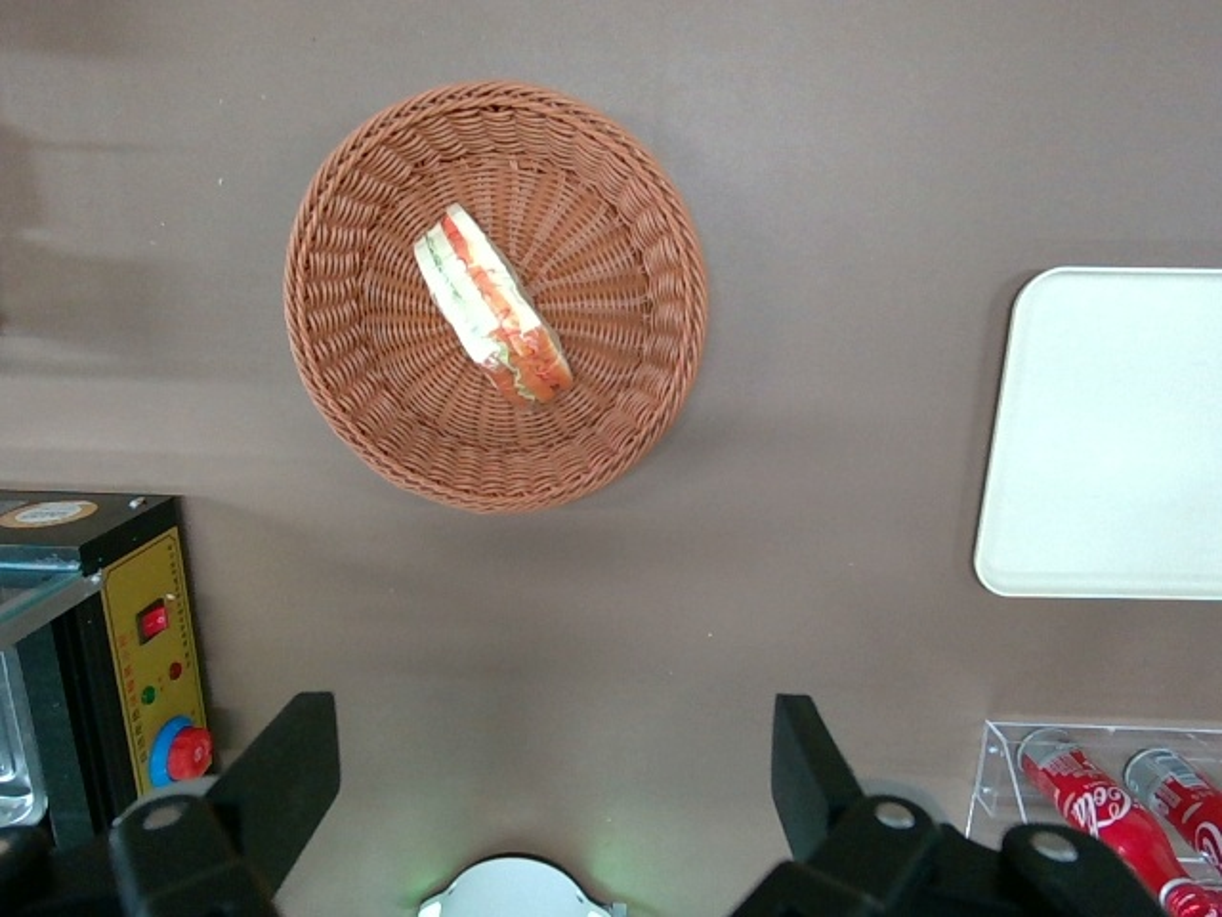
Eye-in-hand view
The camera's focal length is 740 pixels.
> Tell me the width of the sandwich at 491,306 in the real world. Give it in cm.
Roughly 5.1 centimeters.
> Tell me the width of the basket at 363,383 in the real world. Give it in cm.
Roughly 29.5 centimeters.
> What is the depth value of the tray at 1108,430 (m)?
Roughly 0.581 meters from the viewpoint.
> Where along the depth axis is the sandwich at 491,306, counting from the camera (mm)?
That's 459 millimeters.
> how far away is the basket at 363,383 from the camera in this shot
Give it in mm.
About 562 millimeters.
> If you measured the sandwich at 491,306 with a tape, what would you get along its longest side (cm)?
Around 14.7 centimeters, longest side.
